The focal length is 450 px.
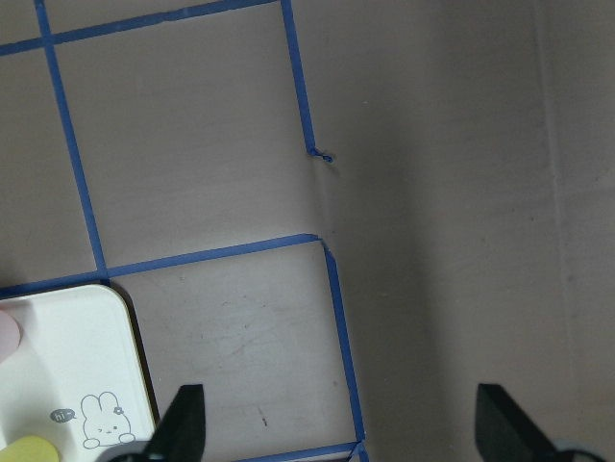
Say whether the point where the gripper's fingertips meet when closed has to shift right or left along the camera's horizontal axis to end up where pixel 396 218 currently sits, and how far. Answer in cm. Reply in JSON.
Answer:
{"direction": "right", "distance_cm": 7.7}

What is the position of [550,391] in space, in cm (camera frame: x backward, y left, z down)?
(-48.5, -26.2, 17.2)

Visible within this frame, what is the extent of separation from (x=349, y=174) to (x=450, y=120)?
11.4 centimetres

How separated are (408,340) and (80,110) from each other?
0.415 m

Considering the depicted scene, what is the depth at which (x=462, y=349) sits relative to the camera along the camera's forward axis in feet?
1.573

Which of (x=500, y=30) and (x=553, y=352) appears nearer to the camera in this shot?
(x=500, y=30)

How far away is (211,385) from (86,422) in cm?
14.7

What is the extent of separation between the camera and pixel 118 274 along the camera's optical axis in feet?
1.547

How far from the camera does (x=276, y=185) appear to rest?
458 millimetres

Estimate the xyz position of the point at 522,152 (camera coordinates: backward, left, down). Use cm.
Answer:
(-45.1, -21.5, -8.1)

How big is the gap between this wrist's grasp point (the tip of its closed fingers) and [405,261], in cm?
32.0

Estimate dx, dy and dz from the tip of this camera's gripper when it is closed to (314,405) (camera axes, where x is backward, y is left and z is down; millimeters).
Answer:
(-329, 7, 132)

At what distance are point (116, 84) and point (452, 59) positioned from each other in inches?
13.17

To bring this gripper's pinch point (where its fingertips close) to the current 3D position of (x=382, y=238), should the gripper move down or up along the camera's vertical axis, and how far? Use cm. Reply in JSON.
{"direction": "up", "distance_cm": 5.2}

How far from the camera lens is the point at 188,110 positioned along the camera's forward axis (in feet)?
1.472

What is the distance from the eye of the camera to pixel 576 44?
1.435 ft

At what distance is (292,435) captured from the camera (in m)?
0.494

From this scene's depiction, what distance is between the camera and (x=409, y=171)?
45.5 centimetres

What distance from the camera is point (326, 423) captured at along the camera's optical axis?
0.492m

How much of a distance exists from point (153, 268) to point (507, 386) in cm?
40.2

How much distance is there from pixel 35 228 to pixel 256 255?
0.233m

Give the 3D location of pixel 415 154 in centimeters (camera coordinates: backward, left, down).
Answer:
(-45.2, -10.7, -7.9)

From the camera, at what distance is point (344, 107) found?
447 millimetres

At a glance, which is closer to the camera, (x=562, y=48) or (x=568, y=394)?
(x=562, y=48)

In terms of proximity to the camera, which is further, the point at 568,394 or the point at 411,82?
the point at 568,394
